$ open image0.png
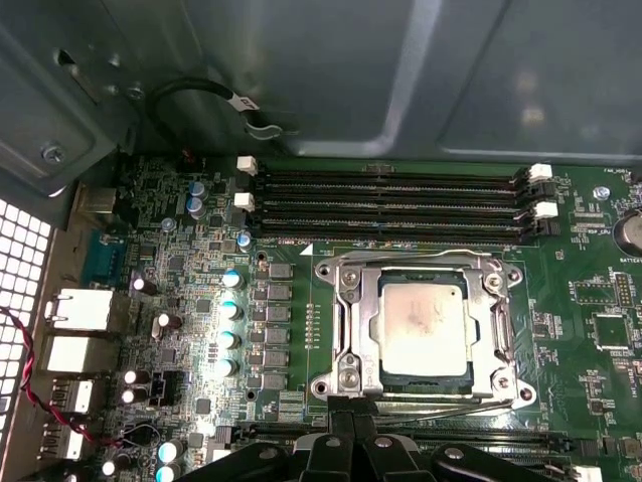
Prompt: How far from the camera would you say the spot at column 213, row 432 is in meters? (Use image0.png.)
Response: Depth: 0.176 m.

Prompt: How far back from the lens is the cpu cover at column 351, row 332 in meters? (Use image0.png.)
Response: 0.185 m from the camera.

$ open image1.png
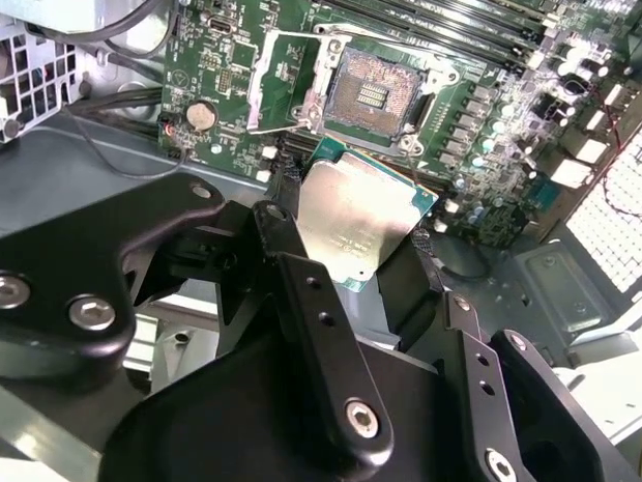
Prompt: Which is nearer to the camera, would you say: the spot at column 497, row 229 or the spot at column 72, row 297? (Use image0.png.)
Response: Should be the spot at column 72, row 297.

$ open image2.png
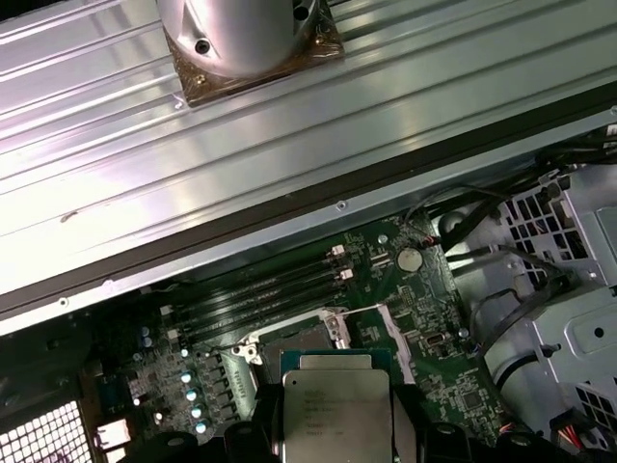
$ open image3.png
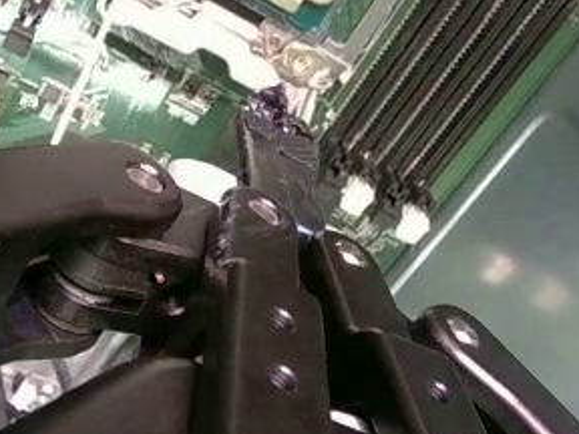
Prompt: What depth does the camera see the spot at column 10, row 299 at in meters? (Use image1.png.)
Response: It's roughly 0.057 m from the lens.

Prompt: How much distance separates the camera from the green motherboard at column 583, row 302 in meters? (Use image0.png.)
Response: Roughly 0.194 m from the viewpoint.

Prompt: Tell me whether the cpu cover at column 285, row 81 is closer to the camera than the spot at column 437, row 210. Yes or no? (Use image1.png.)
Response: Yes.

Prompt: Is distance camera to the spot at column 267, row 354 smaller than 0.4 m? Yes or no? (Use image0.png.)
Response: Yes.

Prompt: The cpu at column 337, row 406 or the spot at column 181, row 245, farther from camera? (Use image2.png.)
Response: The spot at column 181, row 245, I'd say.

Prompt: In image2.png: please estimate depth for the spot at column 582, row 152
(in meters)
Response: About 0.245 m from the camera.

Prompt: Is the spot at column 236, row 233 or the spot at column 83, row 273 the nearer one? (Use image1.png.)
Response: The spot at column 83, row 273 is closer.

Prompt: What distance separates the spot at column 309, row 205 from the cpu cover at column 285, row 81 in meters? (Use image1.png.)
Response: It comes to 0.174 m.

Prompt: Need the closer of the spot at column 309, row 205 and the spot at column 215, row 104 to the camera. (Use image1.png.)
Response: Pretty sure it's the spot at column 309, row 205.

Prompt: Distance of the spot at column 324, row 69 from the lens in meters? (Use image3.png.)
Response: Close to 0.226 m.

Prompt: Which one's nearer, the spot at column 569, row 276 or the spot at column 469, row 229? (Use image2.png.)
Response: That would be the spot at column 569, row 276.

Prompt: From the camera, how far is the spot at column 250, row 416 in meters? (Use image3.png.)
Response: 0.076 m.

